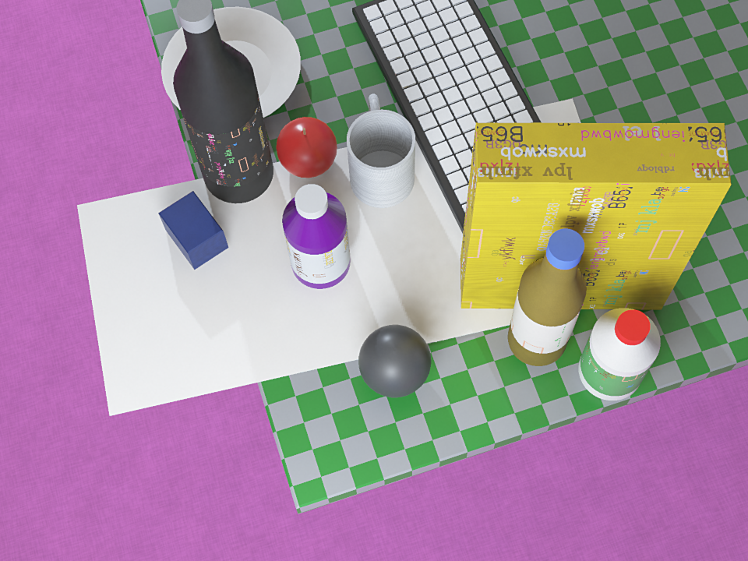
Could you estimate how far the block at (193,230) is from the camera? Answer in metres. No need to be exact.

1.2 m

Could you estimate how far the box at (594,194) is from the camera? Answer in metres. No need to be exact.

1.0 m

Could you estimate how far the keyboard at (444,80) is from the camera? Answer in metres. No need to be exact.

1.3 m

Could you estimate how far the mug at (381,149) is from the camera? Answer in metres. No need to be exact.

1.3 m

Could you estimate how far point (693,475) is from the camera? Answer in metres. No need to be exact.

2.1 m

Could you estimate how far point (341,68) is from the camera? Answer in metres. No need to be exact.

1.3 m

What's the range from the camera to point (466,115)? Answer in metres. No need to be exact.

1.3 m

